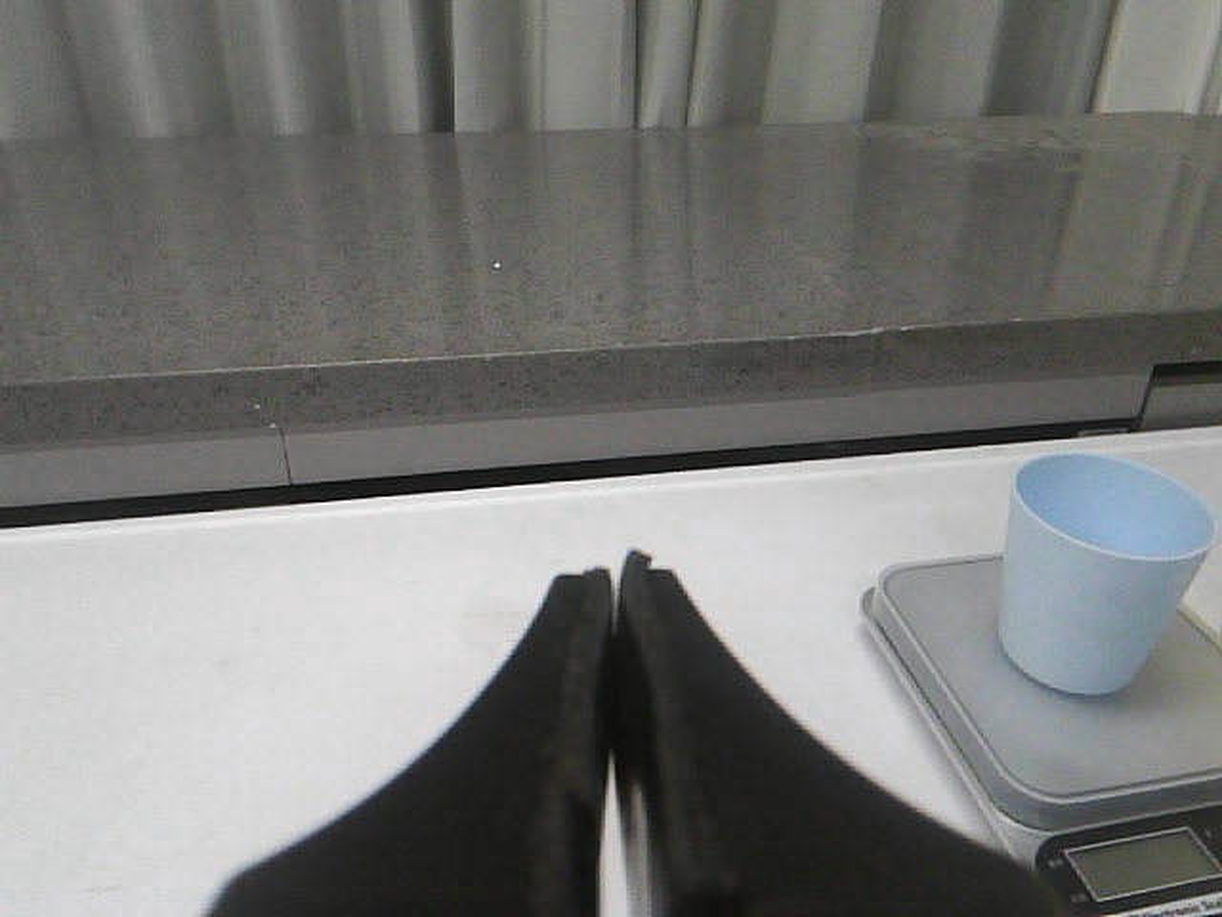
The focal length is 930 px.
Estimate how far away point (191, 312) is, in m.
0.612
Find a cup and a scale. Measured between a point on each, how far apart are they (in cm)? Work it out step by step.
Cup: pixel (1062, 597), depth ≈ 37.1 cm
Scale: pixel (1096, 788), depth ≈ 35.9 cm
Gap in the image plane ≈ 7.1 cm
Depth gap = 37.1 - 35.9 = 1.2 cm
Distance = sqrt(gap in the image plane^2 + depth gap^2) = sqrt(7.1^2 + 1.2^2) = 7.2 cm
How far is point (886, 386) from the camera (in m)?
0.622
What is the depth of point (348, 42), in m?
1.060
